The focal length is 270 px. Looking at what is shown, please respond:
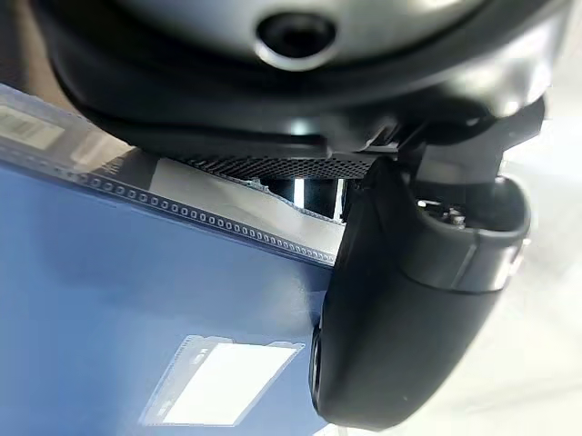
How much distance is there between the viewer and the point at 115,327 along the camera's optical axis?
0.096 meters

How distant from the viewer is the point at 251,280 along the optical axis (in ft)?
0.281

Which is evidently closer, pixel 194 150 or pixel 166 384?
pixel 194 150

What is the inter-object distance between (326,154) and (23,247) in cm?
8.5

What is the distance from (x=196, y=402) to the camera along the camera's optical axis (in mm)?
120

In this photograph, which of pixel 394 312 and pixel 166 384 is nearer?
pixel 394 312

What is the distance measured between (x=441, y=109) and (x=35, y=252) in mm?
106

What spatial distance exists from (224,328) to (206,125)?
0.070 m

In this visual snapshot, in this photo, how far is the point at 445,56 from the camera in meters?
0.043

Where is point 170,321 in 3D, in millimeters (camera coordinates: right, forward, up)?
(-46, 95, -32)

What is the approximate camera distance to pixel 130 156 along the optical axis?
0.255 feet

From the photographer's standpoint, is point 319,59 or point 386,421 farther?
point 386,421

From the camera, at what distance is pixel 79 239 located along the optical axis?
0.075 m

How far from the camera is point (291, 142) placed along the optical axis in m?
0.058

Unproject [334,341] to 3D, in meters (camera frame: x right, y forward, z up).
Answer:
(0.008, 0.077, -0.032)

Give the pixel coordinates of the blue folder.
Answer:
(137, 300)

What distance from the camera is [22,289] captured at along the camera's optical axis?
0.083 metres

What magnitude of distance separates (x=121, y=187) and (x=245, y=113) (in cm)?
4.2
